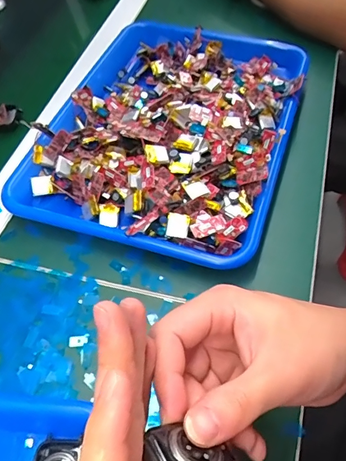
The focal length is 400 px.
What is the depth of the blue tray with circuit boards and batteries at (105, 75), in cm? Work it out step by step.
Edges: (6, 183), (257, 250)
Actual span: about 29.3 cm
Span in pixels = sqrt((257 - 6)^2 + (250 - 183)^2) = 260 px
Depth = focal length * actual span / span in pixels = 400 * 29.3 / 260 = 45.1 cm
